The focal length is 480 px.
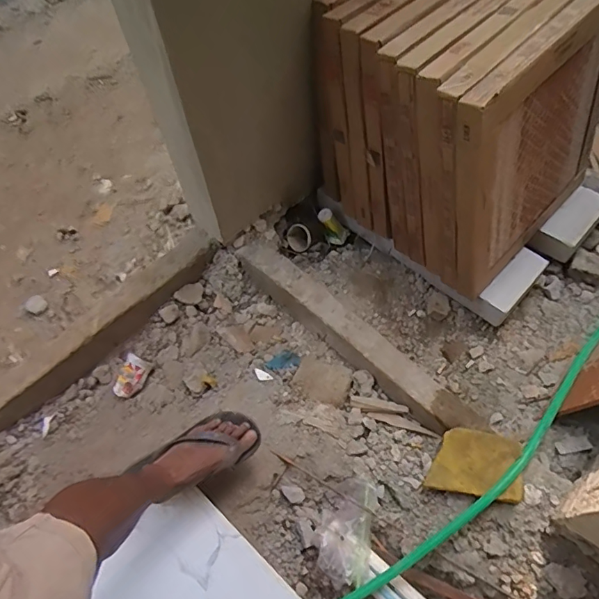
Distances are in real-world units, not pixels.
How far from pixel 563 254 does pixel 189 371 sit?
0.99m

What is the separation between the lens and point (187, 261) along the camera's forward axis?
1.18 metres

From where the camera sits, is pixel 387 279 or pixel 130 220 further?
pixel 130 220

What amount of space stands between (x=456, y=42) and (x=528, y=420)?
773 mm

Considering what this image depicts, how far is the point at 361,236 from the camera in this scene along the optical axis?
1.29m

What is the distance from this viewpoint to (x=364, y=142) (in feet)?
3.39

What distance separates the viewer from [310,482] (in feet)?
3.40

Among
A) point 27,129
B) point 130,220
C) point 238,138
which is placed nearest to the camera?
point 238,138

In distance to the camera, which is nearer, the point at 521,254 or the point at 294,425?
the point at 294,425

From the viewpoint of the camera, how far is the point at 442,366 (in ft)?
3.77

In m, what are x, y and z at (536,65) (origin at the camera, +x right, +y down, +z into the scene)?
(0.399, -0.395, 0.810)

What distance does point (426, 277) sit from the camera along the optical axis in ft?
4.09

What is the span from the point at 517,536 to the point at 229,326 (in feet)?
2.49

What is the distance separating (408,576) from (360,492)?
0.19m

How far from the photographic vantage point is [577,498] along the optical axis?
2.780 feet

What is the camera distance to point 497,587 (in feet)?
2.92

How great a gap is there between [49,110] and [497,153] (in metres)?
1.66

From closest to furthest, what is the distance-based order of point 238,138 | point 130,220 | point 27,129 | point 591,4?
point 591,4 → point 238,138 → point 130,220 → point 27,129

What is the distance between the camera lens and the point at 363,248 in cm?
130.5

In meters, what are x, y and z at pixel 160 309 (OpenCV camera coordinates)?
(-0.352, 0.026, 1.216)

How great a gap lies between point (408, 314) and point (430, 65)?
22.96 inches

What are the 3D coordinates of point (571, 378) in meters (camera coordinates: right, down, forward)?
(0.592, 0.171, 1.048)

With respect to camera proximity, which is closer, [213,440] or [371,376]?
[213,440]
